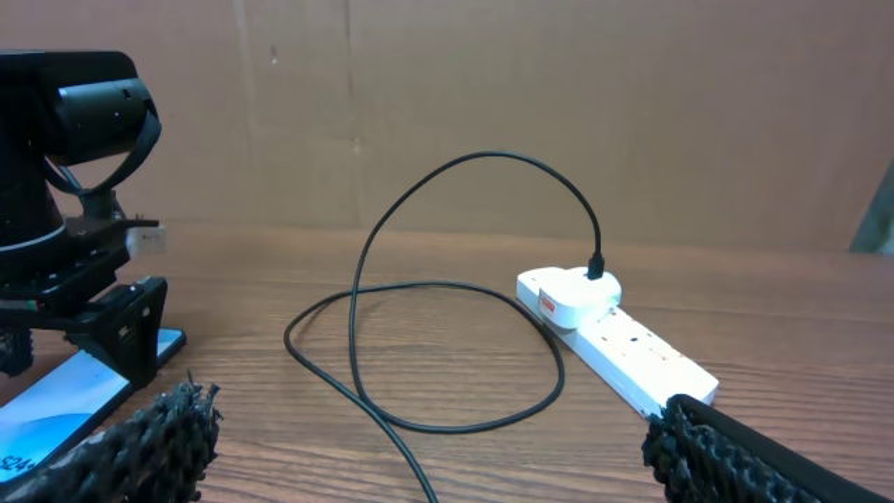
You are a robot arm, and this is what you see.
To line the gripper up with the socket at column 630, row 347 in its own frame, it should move 150 mm to the right and 151 mm down.
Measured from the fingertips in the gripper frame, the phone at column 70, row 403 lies 274 mm to the left, 167 mm down and 178 mm forward.
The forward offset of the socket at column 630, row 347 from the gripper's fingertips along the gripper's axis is 228 mm.
